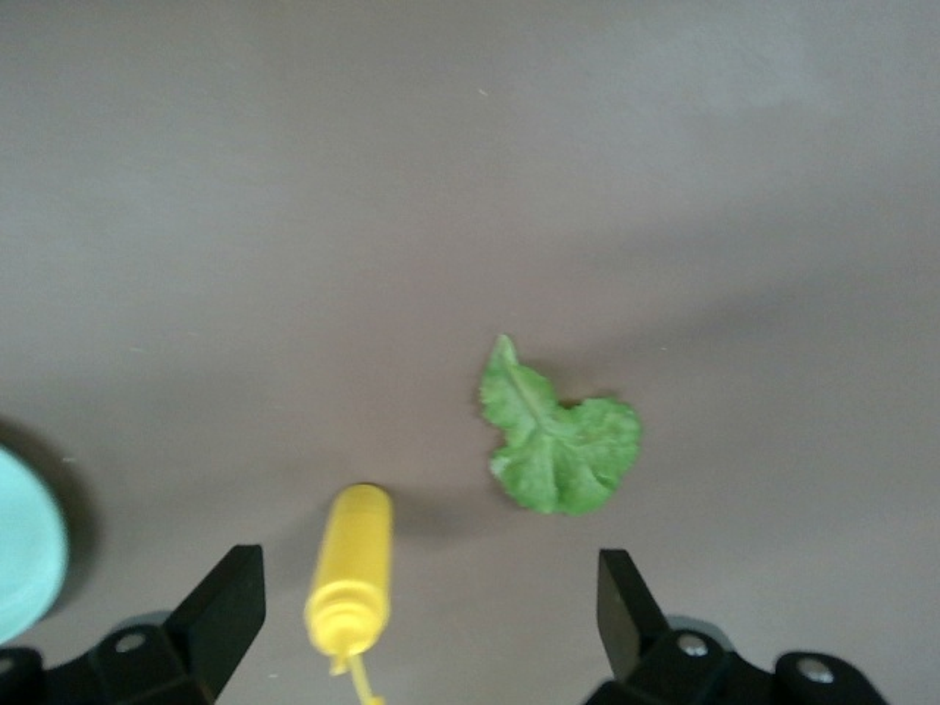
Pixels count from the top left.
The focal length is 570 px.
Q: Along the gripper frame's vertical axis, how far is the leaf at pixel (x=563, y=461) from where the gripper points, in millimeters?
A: 64 millimeters down
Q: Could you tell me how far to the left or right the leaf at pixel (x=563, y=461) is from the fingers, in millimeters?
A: 88 millimeters to the right
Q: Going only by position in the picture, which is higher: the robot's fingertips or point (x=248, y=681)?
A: the robot's fingertips
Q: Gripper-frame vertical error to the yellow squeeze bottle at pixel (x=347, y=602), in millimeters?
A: 105 millimeters down
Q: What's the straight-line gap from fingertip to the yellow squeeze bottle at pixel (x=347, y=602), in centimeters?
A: 20.0 centimeters
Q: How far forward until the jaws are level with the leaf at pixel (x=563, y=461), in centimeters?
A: 30.2 centimeters
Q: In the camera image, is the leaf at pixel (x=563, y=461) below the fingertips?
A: no
